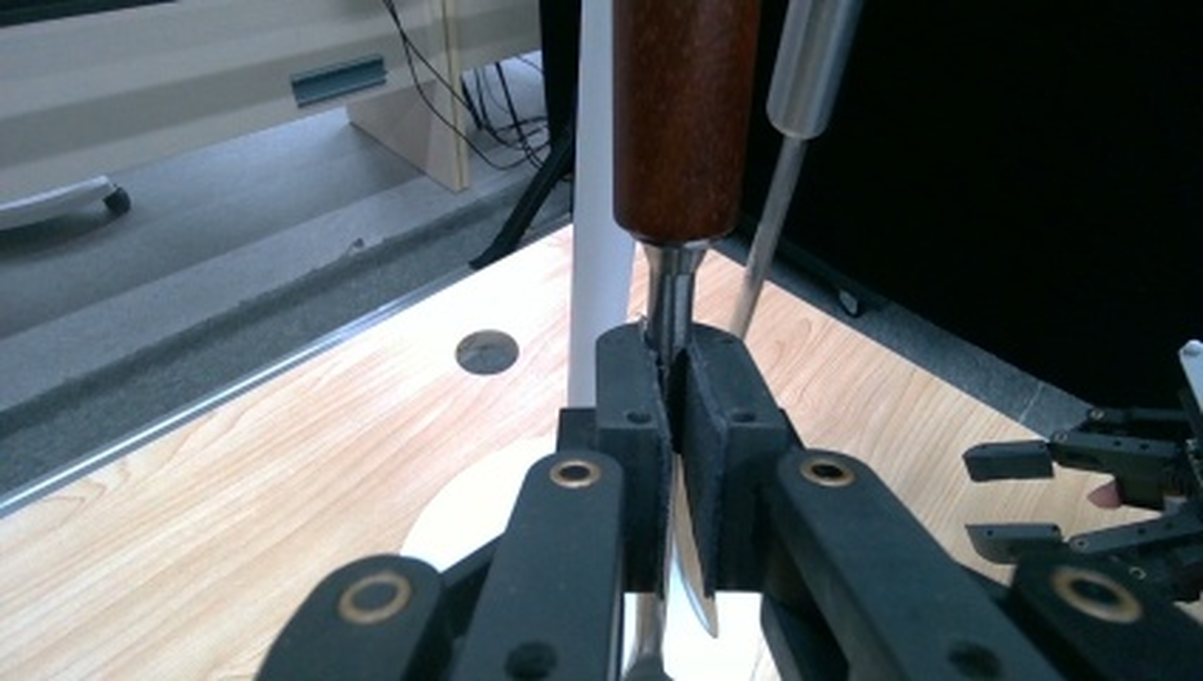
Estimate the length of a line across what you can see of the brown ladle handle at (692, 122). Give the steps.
True size ≈ 1.9 cm
Endpoints: (614, 122), (747, 122)
Apparent size = 747 - 614 = 133 px
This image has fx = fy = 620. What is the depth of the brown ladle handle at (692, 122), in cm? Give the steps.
Depth = focal length · true size / apparent size = 620 · 1.9 / 133 = 8.9 cm
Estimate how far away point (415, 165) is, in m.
1.755
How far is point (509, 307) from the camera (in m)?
0.525
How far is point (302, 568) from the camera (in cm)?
35.7
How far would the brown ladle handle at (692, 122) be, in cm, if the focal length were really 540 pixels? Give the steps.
Depth = focal length · true size / apparent size = 540 · 1.9 / 133 = 7.7 cm
